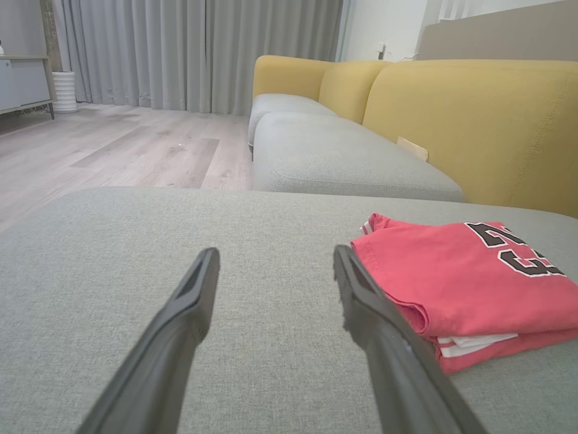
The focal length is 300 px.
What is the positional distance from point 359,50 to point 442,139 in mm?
2175

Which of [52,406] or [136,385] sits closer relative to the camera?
[136,385]

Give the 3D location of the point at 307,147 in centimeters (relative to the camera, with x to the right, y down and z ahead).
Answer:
(5.6, -21.0, 90.2)

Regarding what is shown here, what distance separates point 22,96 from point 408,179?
107.76 inches

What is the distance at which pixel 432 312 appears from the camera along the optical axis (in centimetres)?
23.7

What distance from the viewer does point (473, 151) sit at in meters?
0.87

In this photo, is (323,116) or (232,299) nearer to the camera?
(232,299)

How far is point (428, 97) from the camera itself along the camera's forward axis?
3.660 feet

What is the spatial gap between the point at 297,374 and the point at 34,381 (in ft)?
0.60

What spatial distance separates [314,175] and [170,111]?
3.22 meters

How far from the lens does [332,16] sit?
11.124 ft

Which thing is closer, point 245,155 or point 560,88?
point 560,88

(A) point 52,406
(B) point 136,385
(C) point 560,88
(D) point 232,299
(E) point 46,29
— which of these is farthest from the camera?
(E) point 46,29

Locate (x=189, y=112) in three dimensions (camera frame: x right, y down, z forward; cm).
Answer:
(-121.3, -128.0, 357.9)

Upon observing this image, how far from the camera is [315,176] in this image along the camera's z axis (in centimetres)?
74.9

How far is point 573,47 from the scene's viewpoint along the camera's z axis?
0.91 m

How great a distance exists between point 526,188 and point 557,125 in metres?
0.15

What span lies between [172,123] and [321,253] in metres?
2.87

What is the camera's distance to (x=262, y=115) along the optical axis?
5.770ft

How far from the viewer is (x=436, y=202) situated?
562mm

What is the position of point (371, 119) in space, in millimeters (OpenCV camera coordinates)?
(439, -518, 1606)

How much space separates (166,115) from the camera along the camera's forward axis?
3.16m

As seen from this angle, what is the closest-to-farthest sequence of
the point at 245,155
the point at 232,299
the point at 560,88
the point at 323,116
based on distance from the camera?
1. the point at 232,299
2. the point at 560,88
3. the point at 323,116
4. the point at 245,155
